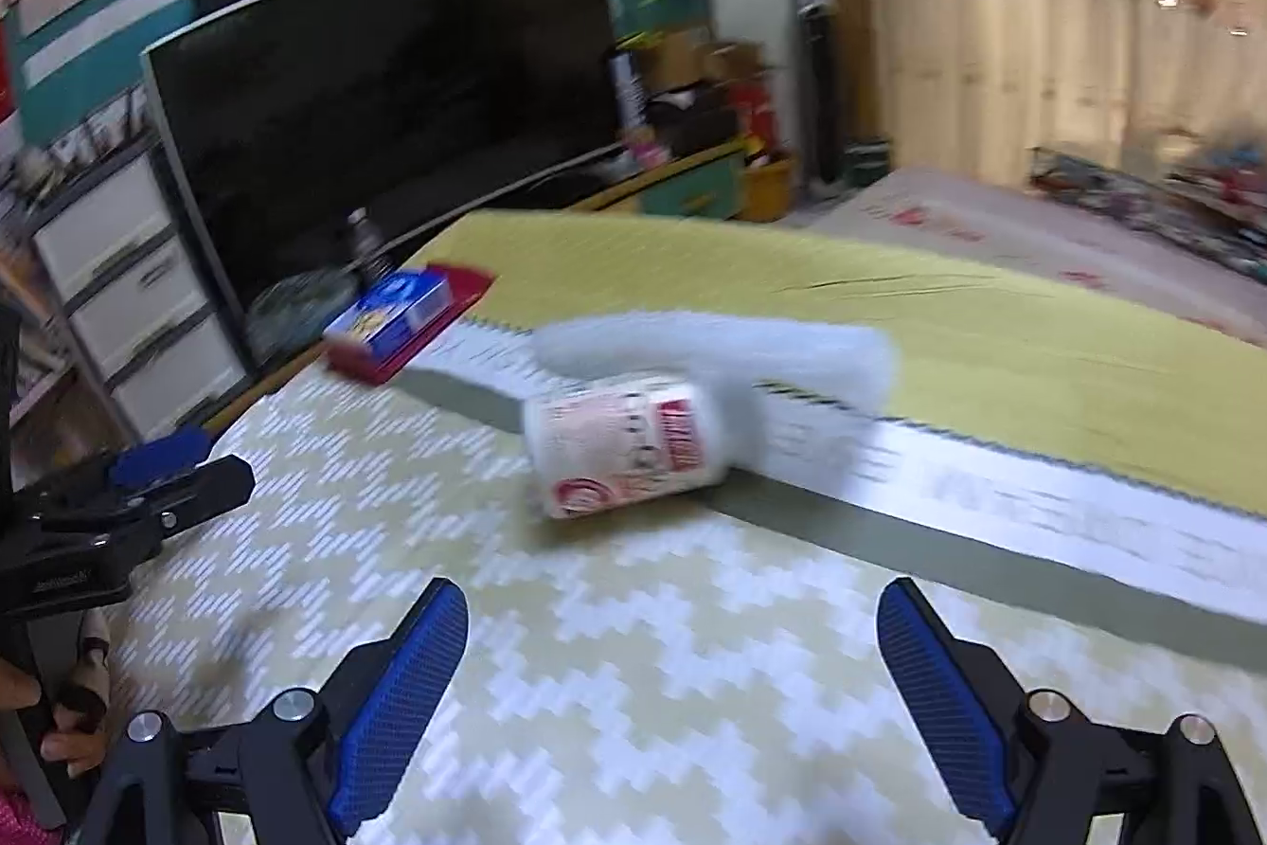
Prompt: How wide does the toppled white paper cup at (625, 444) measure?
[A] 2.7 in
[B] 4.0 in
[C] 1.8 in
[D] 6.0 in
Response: C

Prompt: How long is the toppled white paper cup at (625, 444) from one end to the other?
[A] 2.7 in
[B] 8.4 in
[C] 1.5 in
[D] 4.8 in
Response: A

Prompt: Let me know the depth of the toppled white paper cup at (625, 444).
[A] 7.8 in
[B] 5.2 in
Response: A

